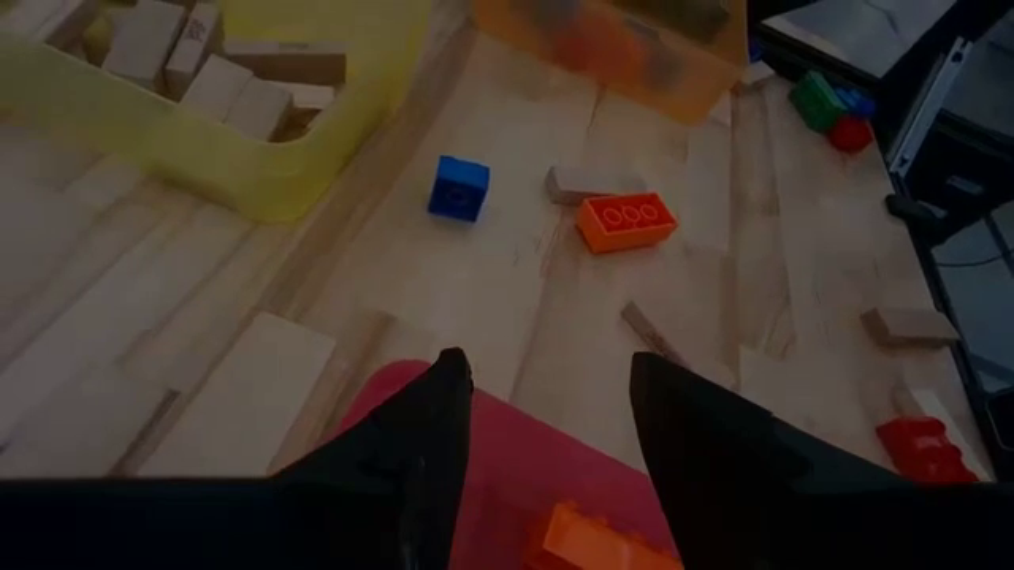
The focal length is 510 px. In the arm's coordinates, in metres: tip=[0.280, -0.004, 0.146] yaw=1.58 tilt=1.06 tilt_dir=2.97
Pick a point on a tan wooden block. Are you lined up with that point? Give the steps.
Tan wooden block: pixel (146, 38)
Spot straight below the gripper: (427, 543)
Offset right in the picture ~ -0.200 m
Offset up in the picture ~ 0.243 m
Picture right, in the arm's axes = (cos(yaw), sin(yaw)) = (cos(1.58), sin(1.58)) = (-0.009, 1.000)
Picture up, in the arm's axes = (-sin(yaw), cos(yaw)) = (-1.000, -0.009)
Move = offset right * picture right + offset up * picture up = -0.200 * (-0.009, 1.000) + 0.243 * (-1.000, -0.009) = (-0.241, -0.202) m
Goal = tip + move = (0.280, -0.004) + (-0.241, -0.202) = (0.039, -0.206) m
Distance to move = sqrt((-0.241)**2 + (-0.202)**2) = 0.314 m
Lined up (within 0.02 m)? 0.314 >= 0.02, so no
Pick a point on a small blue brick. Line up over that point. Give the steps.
Small blue brick: pixel (455, 198)
Spot straight below the gripper: (427, 543)
Offset right in the picture ~ -0.008 m (measured in the arm's xy plane; from this camera angle, the point appears right of the landing spot)
Offset up in the picture ~ 0.189 m
Picture right, in the arm's axes = (cos(yaw), sin(yaw)) = (cos(1.58), sin(1.58)) = (-0.009, 1.000)
Picture up, in the arm's axes = (-sin(yaw), cos(yaw)) = (-1.000, -0.009)
Move = offset right * picture right + offset up * picture up = -0.008 * (-0.009, 1.000) + 0.189 * (-1.000, -0.009) = (-0.189, -0.010) m
Goal = tip + move = (0.280, -0.004) + (-0.189, -0.010) = (0.091, -0.014) m
Distance to move = sqrt((-0.189)**2 + (-0.010)**2) = 0.189 m
Lined up already (within 0.02 m)? 0.189 >= 0.02, so no
